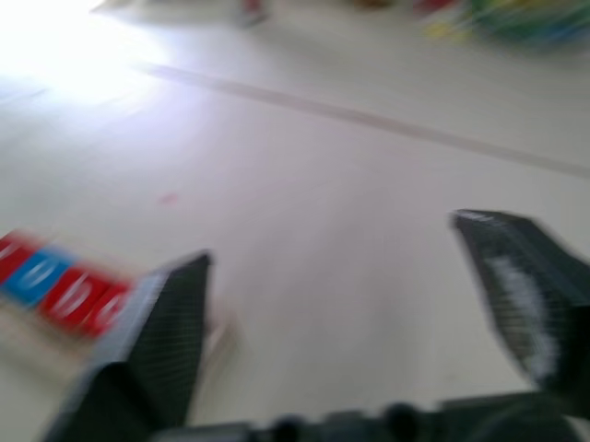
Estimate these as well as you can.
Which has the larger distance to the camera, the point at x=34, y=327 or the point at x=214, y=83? the point at x=214, y=83
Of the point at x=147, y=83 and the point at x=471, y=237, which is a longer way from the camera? the point at x=147, y=83
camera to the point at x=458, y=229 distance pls 10.5 centimeters
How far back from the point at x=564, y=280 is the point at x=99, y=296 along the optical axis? 10.1 centimeters
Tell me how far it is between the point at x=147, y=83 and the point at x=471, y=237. 31.3 centimeters
